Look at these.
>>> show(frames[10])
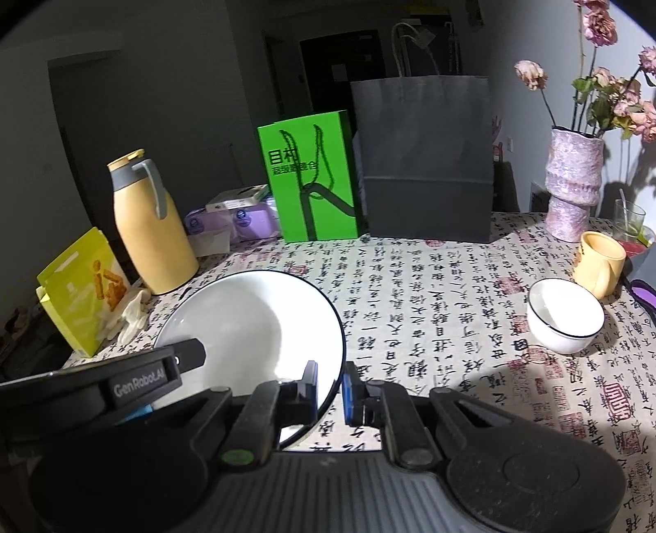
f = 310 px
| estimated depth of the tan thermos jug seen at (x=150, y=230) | 54.2 cm. |
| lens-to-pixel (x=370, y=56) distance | 342.4 cm. |
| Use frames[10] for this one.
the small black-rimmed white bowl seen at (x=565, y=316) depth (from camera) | 34.4 cm. |
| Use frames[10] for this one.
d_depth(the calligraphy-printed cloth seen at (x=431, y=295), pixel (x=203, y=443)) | 40.2 cm. |
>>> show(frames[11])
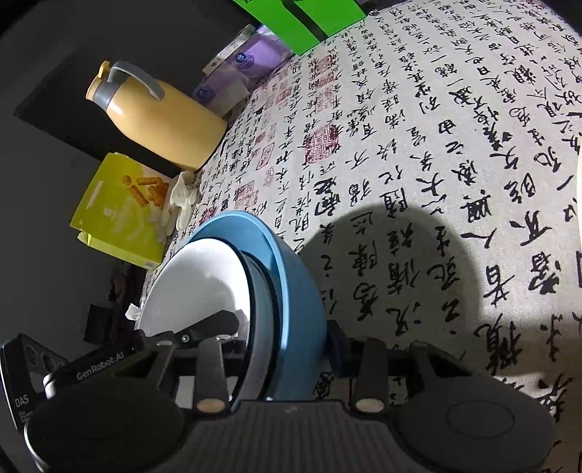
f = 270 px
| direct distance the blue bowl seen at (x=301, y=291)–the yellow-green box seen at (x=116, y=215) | 47.9 cm. |
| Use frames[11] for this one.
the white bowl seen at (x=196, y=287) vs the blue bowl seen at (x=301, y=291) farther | The white bowl. |
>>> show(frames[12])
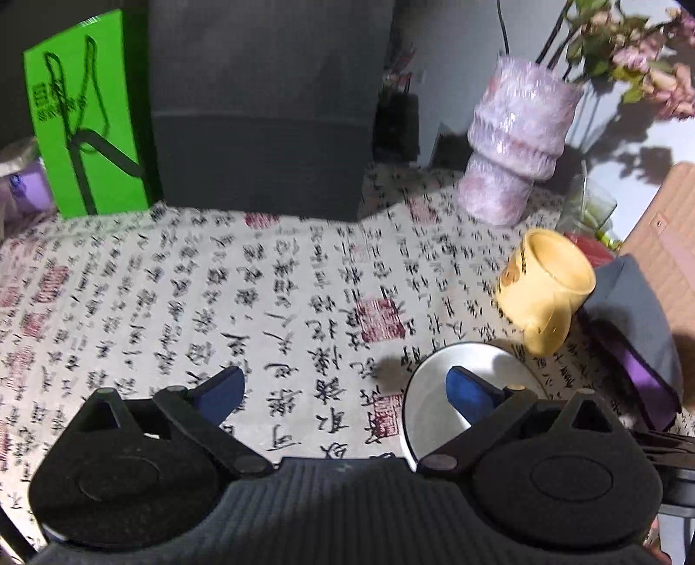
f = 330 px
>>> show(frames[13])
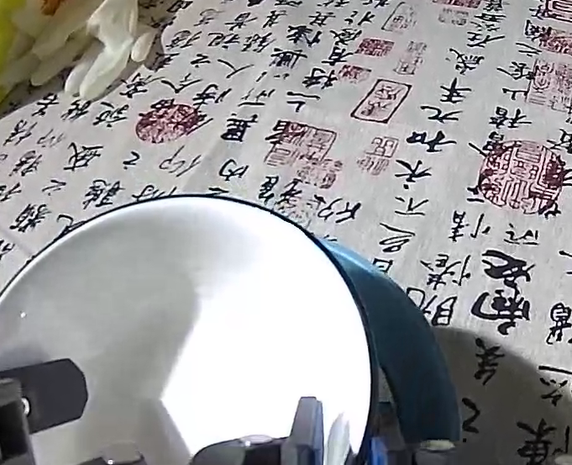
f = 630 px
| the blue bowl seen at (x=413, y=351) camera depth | 16.8 cm. |
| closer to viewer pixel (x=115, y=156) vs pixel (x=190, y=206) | Pixel (x=190, y=206). |
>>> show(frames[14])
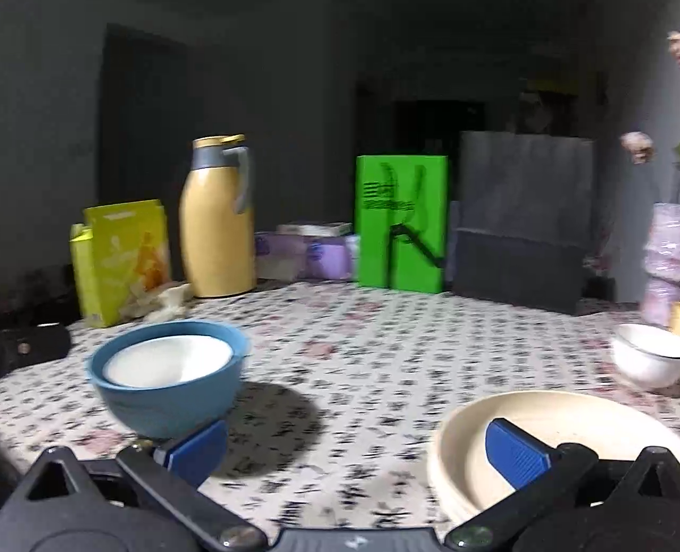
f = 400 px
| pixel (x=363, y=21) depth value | 334.2 cm. |
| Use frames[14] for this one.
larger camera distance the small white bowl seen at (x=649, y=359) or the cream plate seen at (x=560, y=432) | The small white bowl. |
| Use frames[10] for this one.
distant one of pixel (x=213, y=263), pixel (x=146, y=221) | Pixel (x=213, y=263). |
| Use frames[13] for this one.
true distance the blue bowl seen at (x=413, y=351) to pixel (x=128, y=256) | 8.5 cm. |
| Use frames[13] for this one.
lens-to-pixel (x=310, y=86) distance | 38.9 cm. |
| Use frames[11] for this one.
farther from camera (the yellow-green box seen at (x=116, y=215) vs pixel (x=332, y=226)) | The yellow-green box seen at (x=116, y=215). |
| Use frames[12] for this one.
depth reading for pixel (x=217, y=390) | 11.6 cm. |
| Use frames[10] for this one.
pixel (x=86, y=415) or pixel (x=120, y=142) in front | Pixel (x=86, y=415). |
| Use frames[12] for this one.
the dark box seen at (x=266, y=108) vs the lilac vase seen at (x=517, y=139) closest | The dark box. |
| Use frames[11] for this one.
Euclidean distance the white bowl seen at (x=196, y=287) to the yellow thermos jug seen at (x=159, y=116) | 42.7 cm. |
